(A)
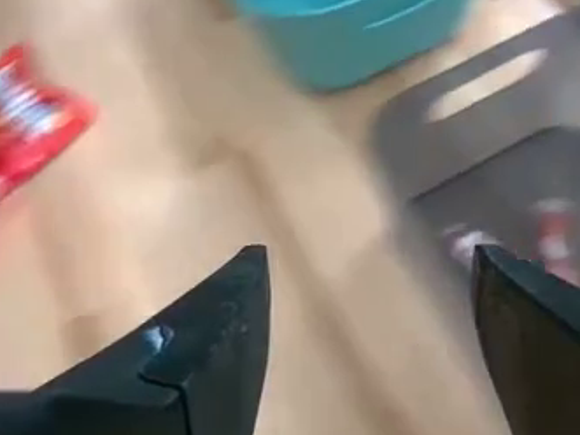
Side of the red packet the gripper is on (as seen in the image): right
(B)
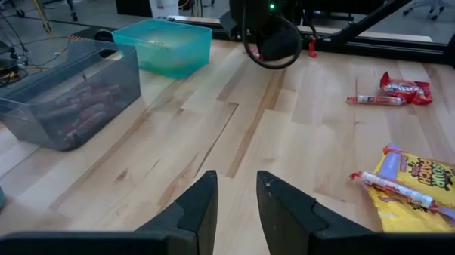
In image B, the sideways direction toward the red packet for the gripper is right.
